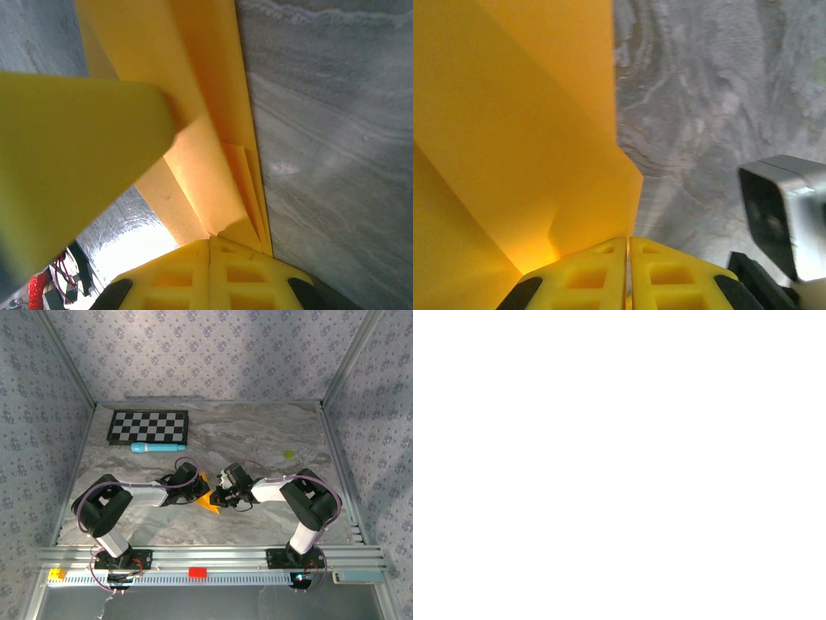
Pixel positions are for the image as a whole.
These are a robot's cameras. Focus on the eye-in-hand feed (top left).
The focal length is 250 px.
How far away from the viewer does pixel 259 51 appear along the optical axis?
0.197 feet

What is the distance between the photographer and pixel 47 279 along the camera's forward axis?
70.6cm

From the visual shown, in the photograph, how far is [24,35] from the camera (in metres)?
0.221

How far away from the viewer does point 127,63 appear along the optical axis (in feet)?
0.332

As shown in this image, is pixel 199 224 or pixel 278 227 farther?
pixel 199 224

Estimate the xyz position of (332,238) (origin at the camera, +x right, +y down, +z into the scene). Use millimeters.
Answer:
(30, 20, 59)

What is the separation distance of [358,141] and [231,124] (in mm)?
32

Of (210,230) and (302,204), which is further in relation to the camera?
(210,230)

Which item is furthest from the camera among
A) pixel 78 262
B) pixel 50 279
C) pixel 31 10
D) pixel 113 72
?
pixel 50 279

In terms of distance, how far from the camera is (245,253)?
77 millimetres

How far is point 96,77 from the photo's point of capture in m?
0.132

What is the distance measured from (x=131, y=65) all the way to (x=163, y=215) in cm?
6.8

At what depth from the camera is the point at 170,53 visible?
0.262 ft

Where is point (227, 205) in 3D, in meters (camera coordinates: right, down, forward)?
(0.006, 0.016, 0.080)

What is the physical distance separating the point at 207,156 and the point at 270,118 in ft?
0.082

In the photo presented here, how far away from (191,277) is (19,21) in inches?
10.75

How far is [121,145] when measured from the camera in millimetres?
49
